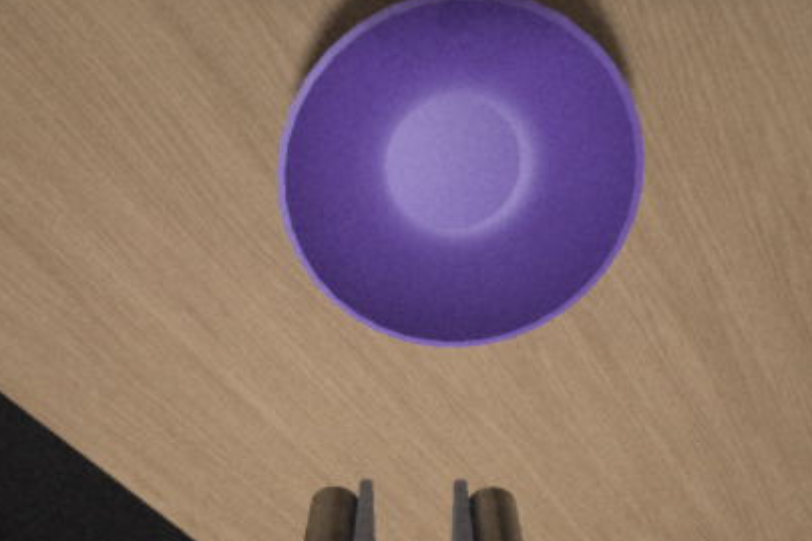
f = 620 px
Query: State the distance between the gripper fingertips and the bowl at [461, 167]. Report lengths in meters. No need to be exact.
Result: 0.21 meters
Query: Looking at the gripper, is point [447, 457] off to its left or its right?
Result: Right
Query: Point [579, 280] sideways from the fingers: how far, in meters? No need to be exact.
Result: Right 0.07 meters
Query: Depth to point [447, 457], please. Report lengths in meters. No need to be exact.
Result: 0.38 meters
